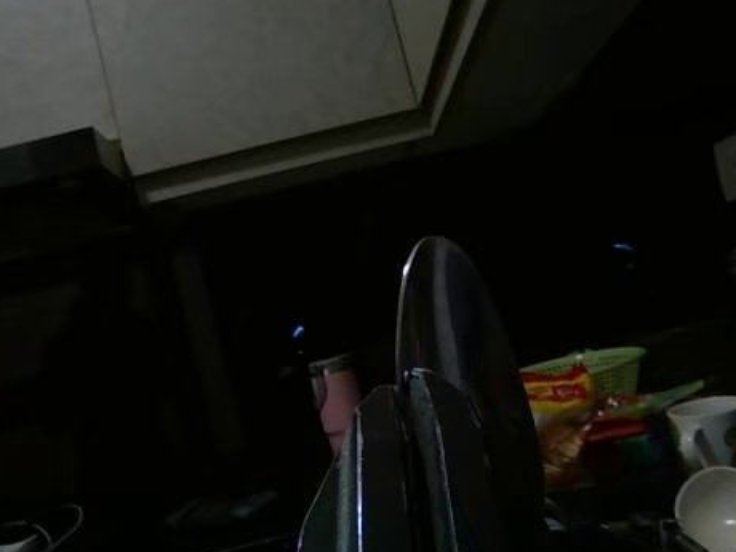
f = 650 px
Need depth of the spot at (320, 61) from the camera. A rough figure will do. approx. 101cm
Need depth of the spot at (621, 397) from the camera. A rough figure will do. approx. 109cm
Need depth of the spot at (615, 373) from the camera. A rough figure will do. approx. 114cm
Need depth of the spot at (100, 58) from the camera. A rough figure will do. approx. 98cm
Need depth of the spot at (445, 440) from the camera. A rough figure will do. approx. 8cm
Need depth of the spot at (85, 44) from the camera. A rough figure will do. approx. 98cm
